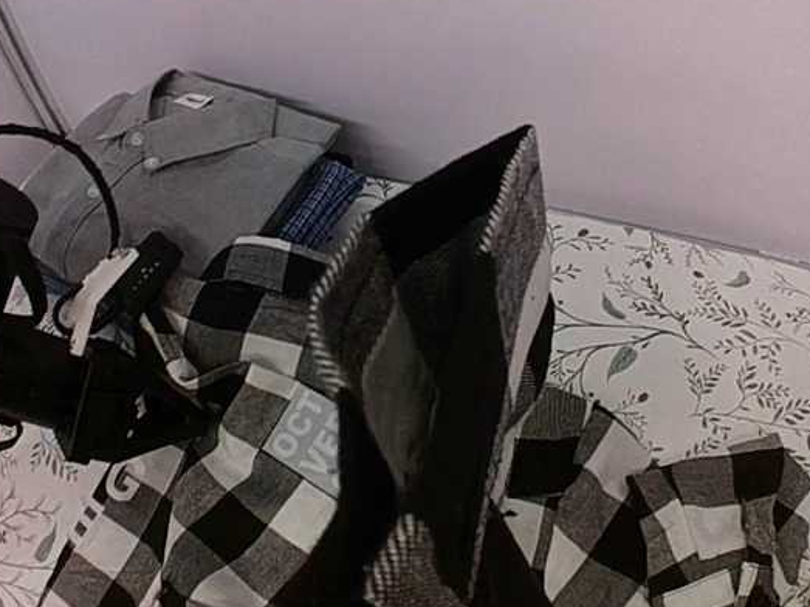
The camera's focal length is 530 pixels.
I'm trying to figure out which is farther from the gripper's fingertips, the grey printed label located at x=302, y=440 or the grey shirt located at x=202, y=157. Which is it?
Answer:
the grey shirt
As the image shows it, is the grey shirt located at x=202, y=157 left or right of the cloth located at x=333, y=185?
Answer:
left
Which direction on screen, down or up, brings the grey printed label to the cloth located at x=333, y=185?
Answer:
up
